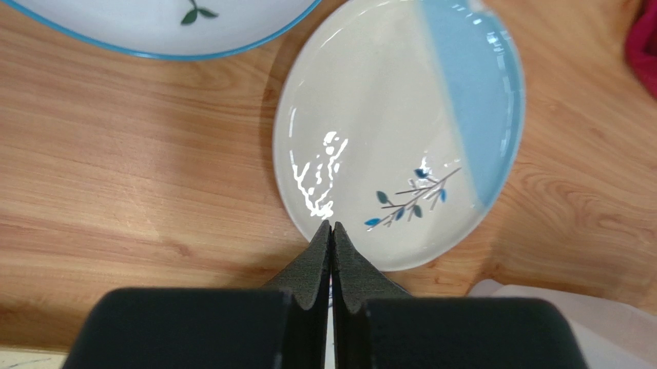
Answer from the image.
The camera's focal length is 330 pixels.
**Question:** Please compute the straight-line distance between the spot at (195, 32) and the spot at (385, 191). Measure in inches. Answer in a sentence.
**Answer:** I get 6.3 in.

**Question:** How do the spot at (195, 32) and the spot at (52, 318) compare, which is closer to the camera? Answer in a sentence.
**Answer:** The spot at (195, 32) sits closer.

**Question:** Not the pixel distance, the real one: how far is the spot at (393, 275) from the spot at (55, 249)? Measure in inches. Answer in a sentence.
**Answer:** It's about 9.4 in.

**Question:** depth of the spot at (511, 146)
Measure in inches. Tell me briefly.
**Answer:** 10.9 in from the camera.

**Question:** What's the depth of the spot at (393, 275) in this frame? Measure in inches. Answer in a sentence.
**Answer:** It's roughly 11.4 in from the lens.

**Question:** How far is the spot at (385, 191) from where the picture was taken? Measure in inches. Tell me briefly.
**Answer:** Roughly 9.9 in.

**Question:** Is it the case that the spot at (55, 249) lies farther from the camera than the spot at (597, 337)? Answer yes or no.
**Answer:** no

